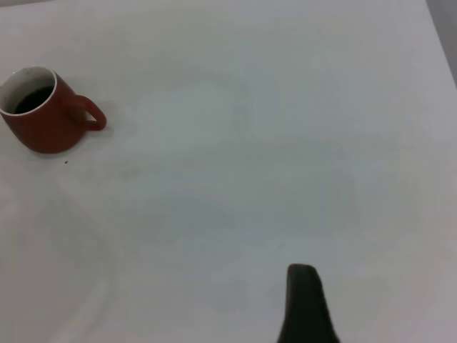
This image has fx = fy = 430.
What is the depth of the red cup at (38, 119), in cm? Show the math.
Physical span ≈ 9.5 cm
Endpoints: (19, 139), (70, 88)
Span in pixels = √((70 − 19)² + (139 − 88)²) = 72 px
Depth = focal length × physical span / span in pixels = 430 × 9.5 / 72 = 56.7 cm
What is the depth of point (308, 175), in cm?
54.1
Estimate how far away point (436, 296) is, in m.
0.456
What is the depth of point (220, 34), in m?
0.677
